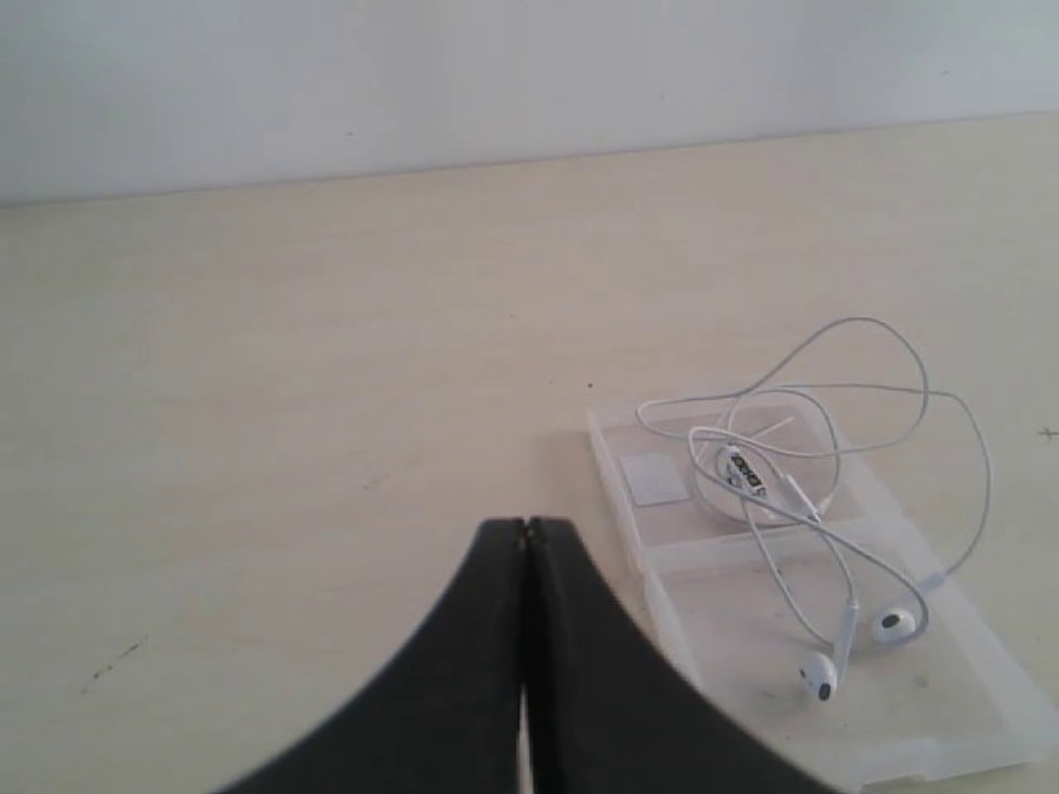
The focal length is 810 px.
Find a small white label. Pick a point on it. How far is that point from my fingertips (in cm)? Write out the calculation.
Where the fingertips would meet: pixel (537, 576), depth ≈ 12.0 cm
Small white label: pixel (654, 480), depth ≈ 39.1 cm
Ahead = object depth - fingertip depth = 39.1 - 12.0 = 27.1 cm
Right of the fingertips ≈ 6.0 cm
Down from the fingertips ≈ 2.6 cm
Straight-line distance = √(ahead² + right² + down²) = √(27.1² + 6.0² + 2.6²) = 27.9 cm
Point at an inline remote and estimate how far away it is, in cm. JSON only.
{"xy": [745, 472], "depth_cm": 39.2}
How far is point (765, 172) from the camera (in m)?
0.680
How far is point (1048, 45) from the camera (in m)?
0.715
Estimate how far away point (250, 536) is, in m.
0.375
